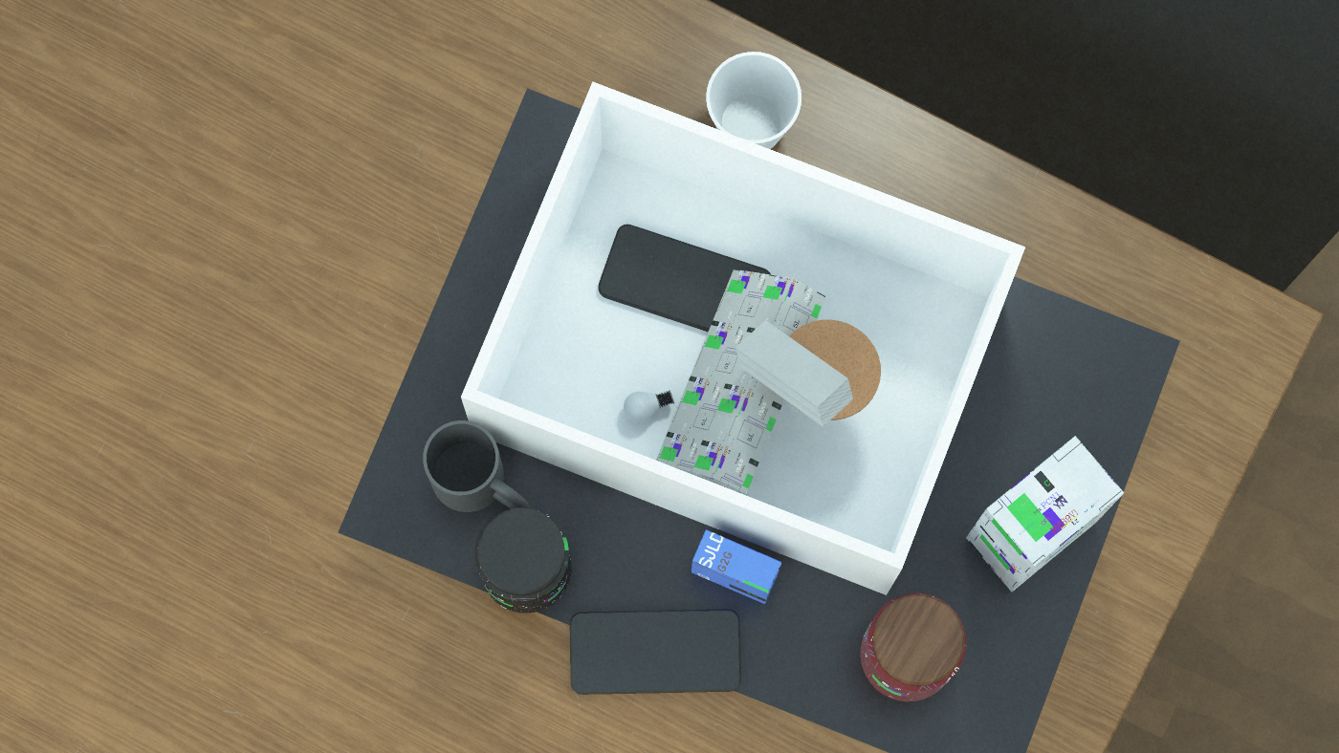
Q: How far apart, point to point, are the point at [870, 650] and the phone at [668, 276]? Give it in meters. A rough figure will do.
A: Around 0.4 meters.
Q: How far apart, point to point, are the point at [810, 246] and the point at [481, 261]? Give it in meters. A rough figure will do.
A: Around 0.3 meters.
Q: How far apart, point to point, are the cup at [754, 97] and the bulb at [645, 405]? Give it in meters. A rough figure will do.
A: Around 0.3 meters.
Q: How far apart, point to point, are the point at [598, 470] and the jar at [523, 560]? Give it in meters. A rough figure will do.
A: Around 0.1 meters.
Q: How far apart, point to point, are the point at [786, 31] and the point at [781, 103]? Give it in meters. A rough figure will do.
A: Around 0.7 meters.
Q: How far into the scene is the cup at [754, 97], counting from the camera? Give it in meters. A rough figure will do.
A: Around 2.8 meters.
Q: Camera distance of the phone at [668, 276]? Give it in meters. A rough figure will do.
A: Around 2.8 meters.
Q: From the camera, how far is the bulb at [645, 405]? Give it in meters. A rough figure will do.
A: Around 2.7 meters.
